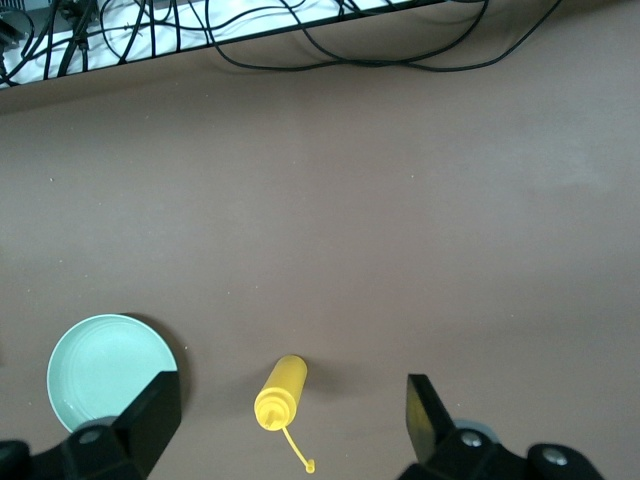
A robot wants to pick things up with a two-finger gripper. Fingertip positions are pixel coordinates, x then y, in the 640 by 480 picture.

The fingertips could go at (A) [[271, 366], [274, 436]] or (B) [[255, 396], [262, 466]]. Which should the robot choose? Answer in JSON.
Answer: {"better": "A", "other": "slips"}

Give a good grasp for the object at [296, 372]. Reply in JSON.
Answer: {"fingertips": [[251, 389], [304, 413]]}

